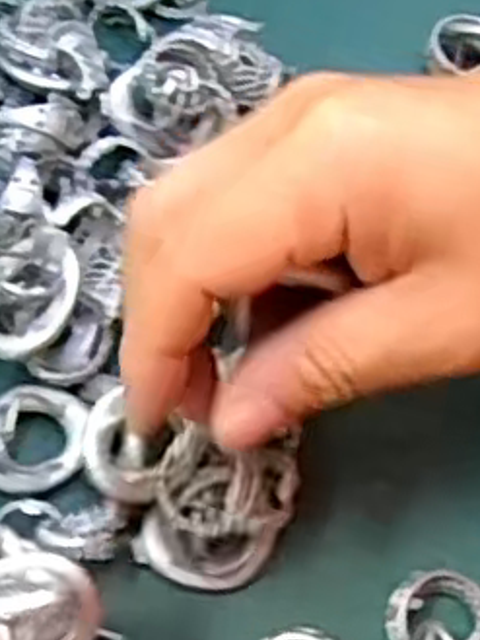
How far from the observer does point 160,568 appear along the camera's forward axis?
304 mm

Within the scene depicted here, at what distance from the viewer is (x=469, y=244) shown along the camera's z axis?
22.3cm

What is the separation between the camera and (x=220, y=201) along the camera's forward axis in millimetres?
226

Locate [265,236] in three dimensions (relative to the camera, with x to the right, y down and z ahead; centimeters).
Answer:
(0.5, -1.6, 21.9)

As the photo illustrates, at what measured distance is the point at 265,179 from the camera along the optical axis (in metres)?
0.22

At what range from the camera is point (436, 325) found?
23.0 centimetres

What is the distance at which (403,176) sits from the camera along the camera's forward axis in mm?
217

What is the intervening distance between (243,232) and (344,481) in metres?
0.12

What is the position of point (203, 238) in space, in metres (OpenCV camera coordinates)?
(-0.007, -0.016, 0.225)

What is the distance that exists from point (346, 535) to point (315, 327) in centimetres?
9.5

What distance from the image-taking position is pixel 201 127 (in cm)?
33.3

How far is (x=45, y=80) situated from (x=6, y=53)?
14 millimetres

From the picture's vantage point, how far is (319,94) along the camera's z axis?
0.748 feet

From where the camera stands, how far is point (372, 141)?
0.710ft

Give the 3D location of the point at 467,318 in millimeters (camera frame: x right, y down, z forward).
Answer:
(46, -1, 229)
